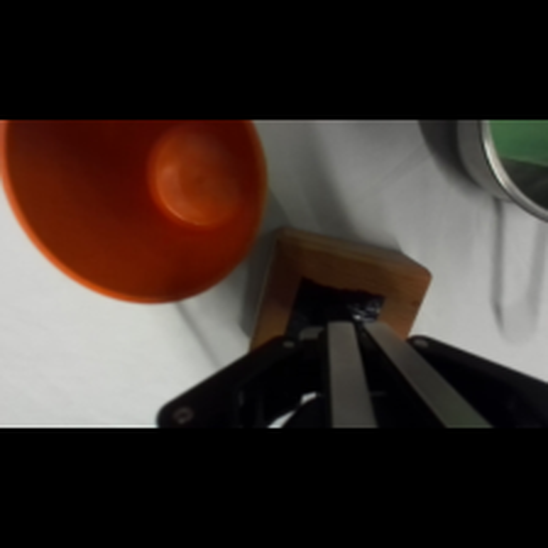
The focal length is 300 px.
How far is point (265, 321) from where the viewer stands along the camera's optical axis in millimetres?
172

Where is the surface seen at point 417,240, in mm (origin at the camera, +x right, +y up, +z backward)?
(94, 24, -195)

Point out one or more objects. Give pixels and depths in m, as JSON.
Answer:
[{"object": "orange cup", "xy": [135, 201], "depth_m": 0.154}, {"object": "block", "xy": [390, 275], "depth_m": 0.165}]

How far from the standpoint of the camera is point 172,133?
0.17 metres

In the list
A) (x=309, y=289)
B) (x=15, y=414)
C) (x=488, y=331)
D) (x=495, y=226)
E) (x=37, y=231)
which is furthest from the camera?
(x=15, y=414)

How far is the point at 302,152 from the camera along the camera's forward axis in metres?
0.18

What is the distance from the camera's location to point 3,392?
234mm

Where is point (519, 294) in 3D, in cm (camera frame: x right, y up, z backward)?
(17.1, -1.2, -20.6)

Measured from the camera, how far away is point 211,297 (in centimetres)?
20.8

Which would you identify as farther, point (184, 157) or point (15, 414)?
point (15, 414)

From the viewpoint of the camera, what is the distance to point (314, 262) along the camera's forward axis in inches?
6.36

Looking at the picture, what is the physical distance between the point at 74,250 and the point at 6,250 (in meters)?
0.14

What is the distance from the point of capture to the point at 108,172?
13.5 cm

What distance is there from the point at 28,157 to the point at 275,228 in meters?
0.13

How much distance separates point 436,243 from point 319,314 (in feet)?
0.31

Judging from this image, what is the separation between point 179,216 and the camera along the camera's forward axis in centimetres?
17.8

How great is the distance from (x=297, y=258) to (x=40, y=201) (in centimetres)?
11.0

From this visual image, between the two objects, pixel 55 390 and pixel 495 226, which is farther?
pixel 55 390
